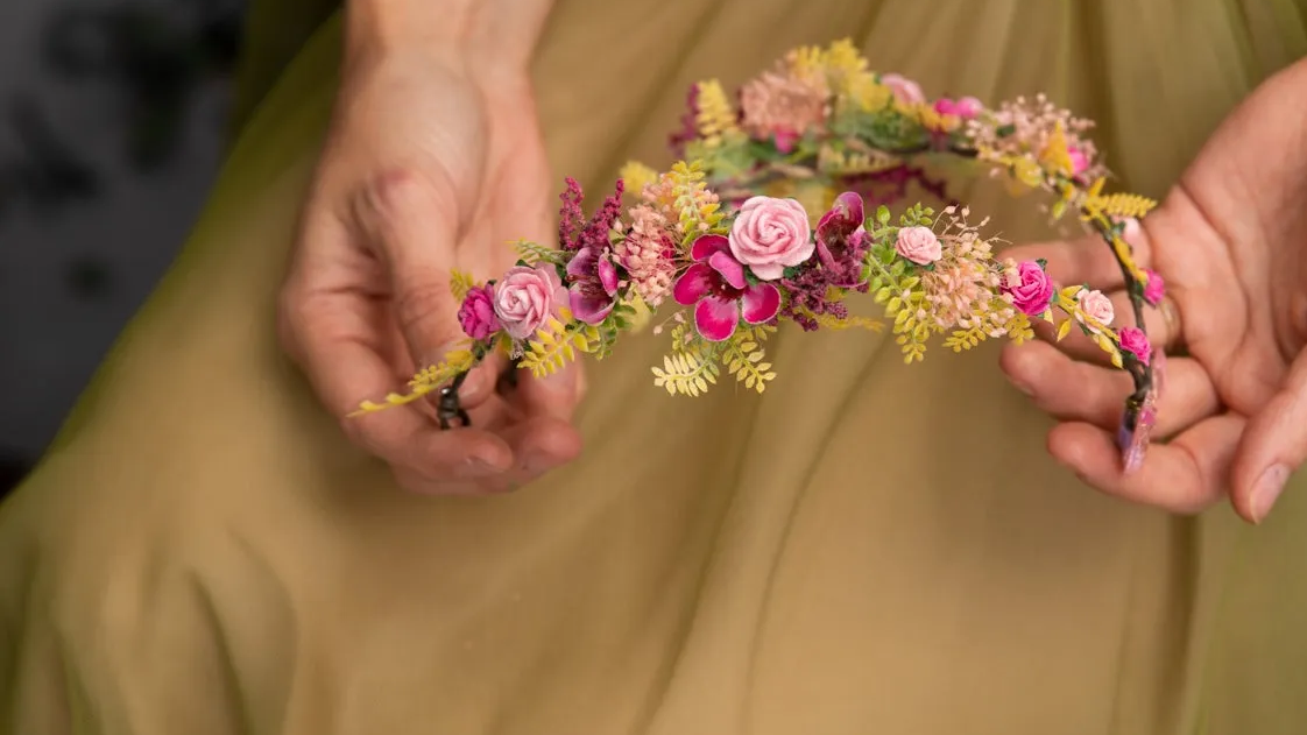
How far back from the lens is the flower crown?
796 millimeters
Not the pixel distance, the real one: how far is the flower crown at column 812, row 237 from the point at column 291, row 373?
171 millimeters
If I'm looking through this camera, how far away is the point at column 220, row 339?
905 millimeters
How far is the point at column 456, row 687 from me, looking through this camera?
839 millimeters
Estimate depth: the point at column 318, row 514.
871 millimeters
